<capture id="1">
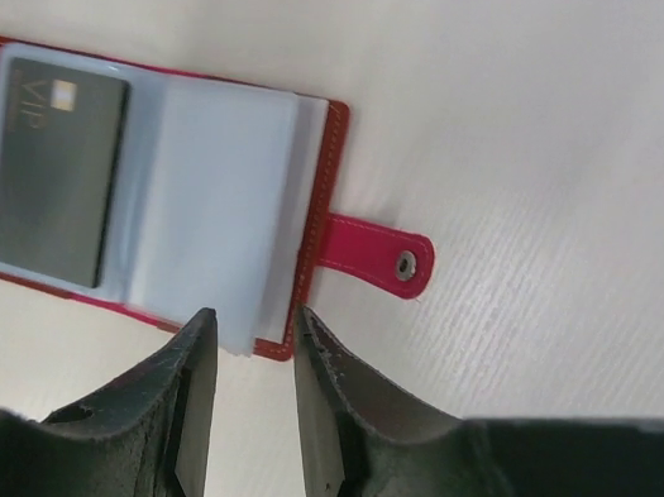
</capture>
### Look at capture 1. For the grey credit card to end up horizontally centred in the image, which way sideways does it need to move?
Right

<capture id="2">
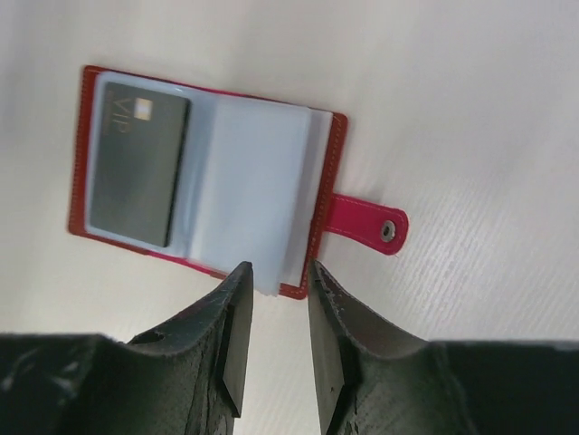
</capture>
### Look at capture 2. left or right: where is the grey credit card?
Left

